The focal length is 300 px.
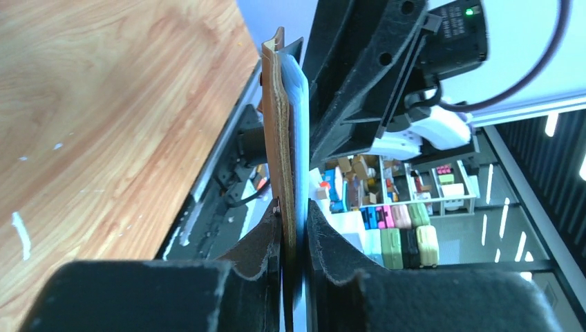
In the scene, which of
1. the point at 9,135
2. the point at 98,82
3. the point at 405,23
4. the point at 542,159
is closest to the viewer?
the point at 405,23

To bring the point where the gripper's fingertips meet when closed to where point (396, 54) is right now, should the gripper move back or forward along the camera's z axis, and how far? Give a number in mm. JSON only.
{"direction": "forward", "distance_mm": 24}

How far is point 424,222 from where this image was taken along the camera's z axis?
4.163m

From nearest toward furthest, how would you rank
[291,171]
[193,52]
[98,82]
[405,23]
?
[291,171] < [405,23] < [98,82] < [193,52]

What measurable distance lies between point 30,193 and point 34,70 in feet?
0.312

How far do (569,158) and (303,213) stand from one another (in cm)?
464.8

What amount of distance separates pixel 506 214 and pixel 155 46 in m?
5.046

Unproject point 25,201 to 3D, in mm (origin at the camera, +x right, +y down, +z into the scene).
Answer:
(-194, 23, 210)

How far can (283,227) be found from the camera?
10.1 centimetres

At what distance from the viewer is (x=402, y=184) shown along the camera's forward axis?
4.706 metres

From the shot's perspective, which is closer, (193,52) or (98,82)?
(98,82)

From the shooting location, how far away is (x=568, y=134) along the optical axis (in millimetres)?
3442

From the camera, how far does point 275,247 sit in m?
0.087

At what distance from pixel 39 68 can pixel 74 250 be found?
145 mm

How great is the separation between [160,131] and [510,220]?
197.55 inches

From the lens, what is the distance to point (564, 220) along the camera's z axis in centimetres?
371.0

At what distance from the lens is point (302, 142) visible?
3.76 inches

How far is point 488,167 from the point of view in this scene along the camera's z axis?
180.98 inches

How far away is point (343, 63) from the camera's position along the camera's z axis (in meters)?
0.181

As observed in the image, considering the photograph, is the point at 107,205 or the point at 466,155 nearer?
the point at 107,205

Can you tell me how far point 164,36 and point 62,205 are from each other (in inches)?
9.59

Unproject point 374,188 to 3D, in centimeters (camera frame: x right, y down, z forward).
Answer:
(124.5, 31.9, 488.2)

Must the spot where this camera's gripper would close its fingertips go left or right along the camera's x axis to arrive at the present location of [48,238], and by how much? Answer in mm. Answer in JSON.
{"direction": "left", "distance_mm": 185}

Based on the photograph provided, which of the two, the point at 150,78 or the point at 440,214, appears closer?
the point at 150,78

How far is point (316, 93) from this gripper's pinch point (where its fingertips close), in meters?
0.068

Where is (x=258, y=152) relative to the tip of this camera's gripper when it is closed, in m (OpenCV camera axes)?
(-0.064, -0.044, 0.340)

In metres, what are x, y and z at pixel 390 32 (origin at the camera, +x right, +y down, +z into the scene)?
(0.053, -0.078, 0.171)
